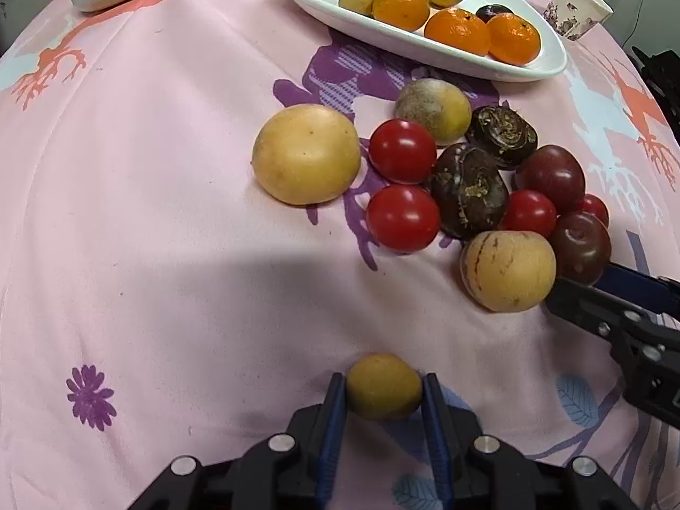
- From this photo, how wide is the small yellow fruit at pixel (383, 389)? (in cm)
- Somewhere near 2.7 centimetres.
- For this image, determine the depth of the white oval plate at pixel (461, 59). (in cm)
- I'd say 14.7 centimetres.
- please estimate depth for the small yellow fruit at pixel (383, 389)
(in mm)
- Depth: 109 millimetres.
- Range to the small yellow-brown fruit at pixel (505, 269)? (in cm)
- Around 11.7 centimetres.
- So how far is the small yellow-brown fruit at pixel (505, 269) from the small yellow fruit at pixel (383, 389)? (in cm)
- Somewhere around 6.3 centimetres.
